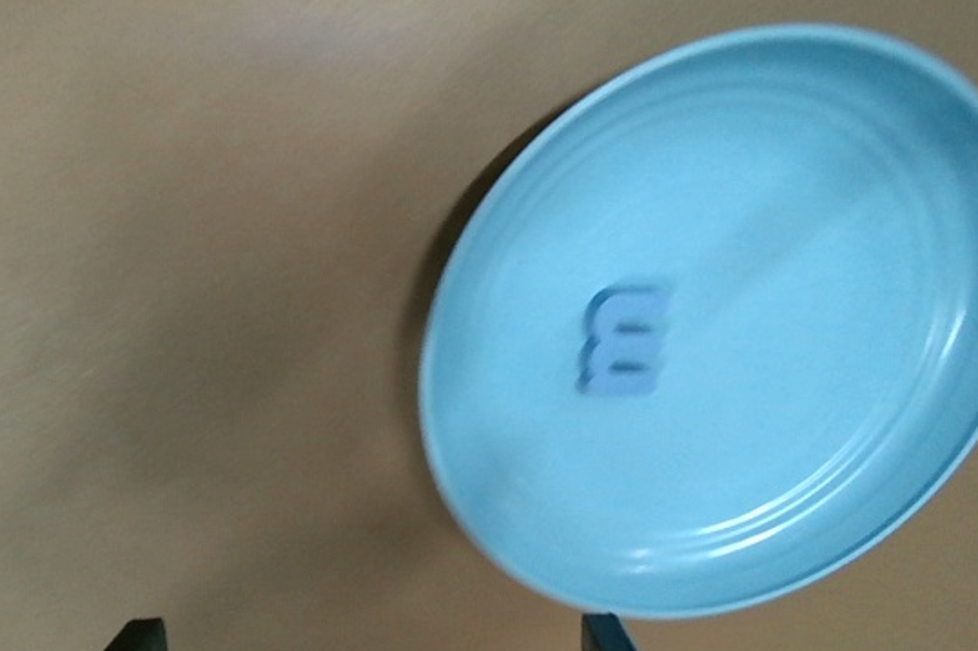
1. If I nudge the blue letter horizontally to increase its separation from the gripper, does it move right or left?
right
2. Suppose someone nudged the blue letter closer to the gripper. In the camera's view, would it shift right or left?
left
